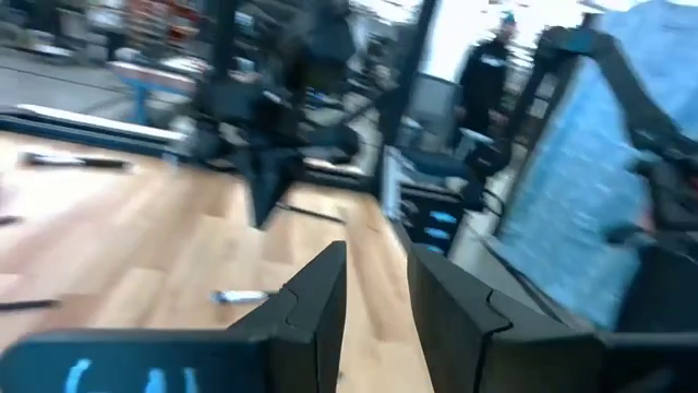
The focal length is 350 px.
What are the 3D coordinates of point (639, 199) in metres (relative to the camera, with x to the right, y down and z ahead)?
(1.549, 0.000, 1.879)

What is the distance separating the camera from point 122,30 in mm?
4074

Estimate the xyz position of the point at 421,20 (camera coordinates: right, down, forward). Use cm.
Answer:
(12.9, -33.1, 64.9)

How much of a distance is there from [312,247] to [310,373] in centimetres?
47.8

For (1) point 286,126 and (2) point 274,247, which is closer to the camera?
(1) point 286,126

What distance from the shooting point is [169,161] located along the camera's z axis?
26.83 inches

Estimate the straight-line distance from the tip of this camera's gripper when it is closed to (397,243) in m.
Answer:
0.499

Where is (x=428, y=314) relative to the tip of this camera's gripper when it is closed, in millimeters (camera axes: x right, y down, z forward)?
(9, 10, -22)

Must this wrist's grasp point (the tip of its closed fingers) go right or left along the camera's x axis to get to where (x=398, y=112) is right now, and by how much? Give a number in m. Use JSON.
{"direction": "right", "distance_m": 0.085}

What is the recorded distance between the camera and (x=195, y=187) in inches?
24.09

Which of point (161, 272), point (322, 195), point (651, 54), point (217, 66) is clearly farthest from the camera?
point (651, 54)

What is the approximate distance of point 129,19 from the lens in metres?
3.975

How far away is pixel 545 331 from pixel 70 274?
1.437ft

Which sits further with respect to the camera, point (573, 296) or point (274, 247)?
point (573, 296)

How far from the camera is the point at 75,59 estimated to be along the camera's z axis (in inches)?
175.33

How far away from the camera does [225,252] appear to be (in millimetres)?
456

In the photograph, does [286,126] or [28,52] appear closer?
[286,126]

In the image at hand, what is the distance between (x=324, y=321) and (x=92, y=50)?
572.3 centimetres

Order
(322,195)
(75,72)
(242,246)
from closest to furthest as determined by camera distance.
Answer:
1. (242,246)
2. (322,195)
3. (75,72)

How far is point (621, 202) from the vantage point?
6.448 ft

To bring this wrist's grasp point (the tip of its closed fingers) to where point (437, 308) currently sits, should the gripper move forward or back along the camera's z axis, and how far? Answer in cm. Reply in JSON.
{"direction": "back", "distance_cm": 2.9}

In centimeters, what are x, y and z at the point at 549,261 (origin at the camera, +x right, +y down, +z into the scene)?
(133.3, 42.0, 237.0)

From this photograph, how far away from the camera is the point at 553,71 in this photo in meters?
0.698

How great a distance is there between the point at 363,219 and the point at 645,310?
6.522ft

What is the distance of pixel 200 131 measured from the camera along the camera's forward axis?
2.255 ft

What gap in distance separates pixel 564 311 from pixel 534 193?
2.646ft

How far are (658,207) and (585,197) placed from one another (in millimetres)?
1877
